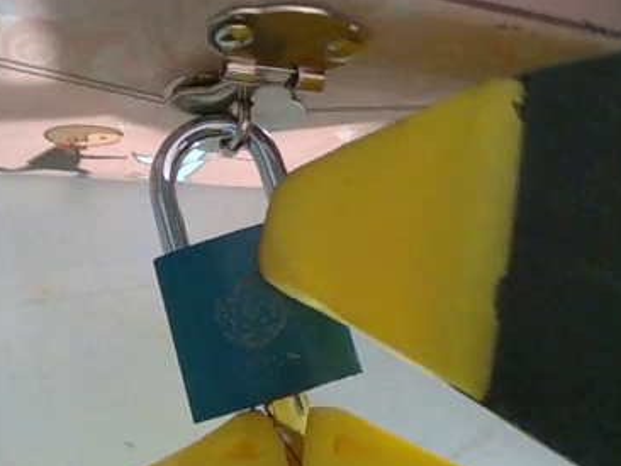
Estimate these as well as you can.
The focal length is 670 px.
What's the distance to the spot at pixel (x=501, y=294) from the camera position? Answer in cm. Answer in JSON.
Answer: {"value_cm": 6.1}
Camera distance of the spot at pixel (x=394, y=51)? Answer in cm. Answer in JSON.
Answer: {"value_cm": 9.5}
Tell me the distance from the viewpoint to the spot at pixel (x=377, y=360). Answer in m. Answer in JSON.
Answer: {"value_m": 0.169}
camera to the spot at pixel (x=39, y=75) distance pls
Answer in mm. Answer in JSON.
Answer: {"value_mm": 88}
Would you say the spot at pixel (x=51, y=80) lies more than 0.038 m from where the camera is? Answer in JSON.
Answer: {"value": true}
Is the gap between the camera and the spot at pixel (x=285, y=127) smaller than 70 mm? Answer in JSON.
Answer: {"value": false}
